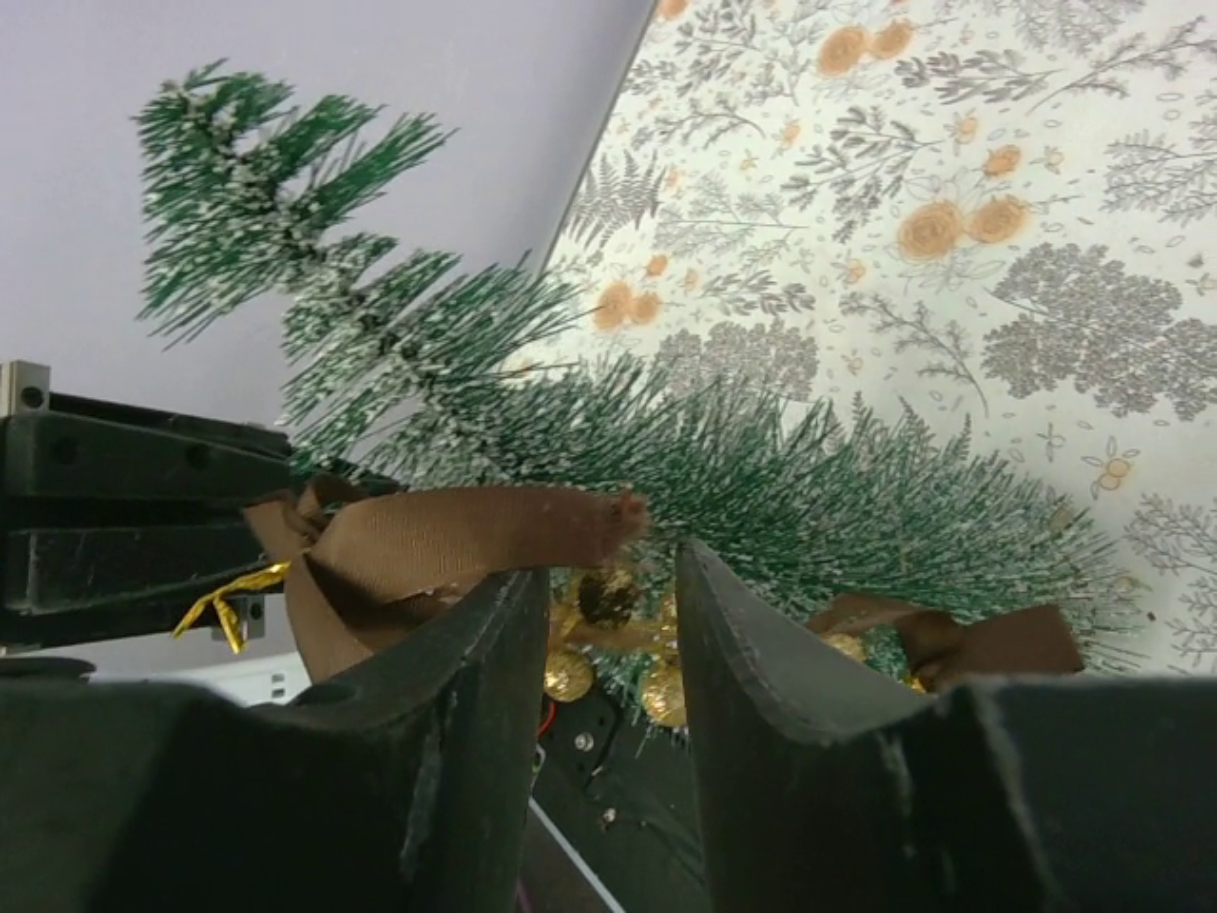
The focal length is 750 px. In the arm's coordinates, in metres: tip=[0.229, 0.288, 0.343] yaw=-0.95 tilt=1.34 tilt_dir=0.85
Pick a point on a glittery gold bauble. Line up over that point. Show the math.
Glittery gold bauble: pixel (660, 695)
Going straight down, the gripper lands at: (607, 561)
Offset right in the picture ≈ -0.022 m (measured in the arm's xy plane; from this camera angle, the point appears right of the landing spot)
Offset up in the picture ≈ -0.021 m
Picture right, in the arm's axes = (cos(yaw), sin(yaw)) = (cos(-0.95), sin(-0.95)) = (0.582, -0.813)
Picture up, in the arm's axes = (-sin(yaw), cos(yaw)) = (0.813, 0.582)
Move = offset right * picture right + offset up * picture up = -0.022 * (0.582, -0.813) + (-0.021) * (0.813, 0.582) = (-0.030, 0.006) m
New position = tip + move = (0.229, 0.288) + (-0.030, 0.006) = (0.199, 0.294) m
Distance to move = sqrt((-0.030)^2 + 0.006^2) = 0.031 m
Lined up before moving (within 0.02 m)? 0.031 >= 0.02, so no
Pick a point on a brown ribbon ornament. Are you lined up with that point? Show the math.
Brown ribbon ornament: pixel (386, 562)
Going straight down, the gripper lands at: (607, 561)
Offset right in the picture ≈ -0.023 m
Offset up in the picture ≈ -0.002 m
Picture right, in the arm's axes = (cos(yaw), sin(yaw)) = (cos(-0.95), sin(-0.95)) = (0.582, -0.813)
Picture up, in the arm's axes = (-sin(yaw), cos(yaw)) = (0.813, 0.582)
Move = offset right * picture right + offset up * picture up = -0.023 * (0.582, -0.813) + (-0.002) * (0.813, 0.582) = (-0.015, 0.018) m
New position = tip + move = (0.229, 0.288) + (-0.015, 0.018) = (0.214, 0.306) m
Distance to move = sqrt((-0.015)^2 + 0.018^2) = 0.023 m
Lined up (within 0.02 m)? 0.023 >= 0.02, so no
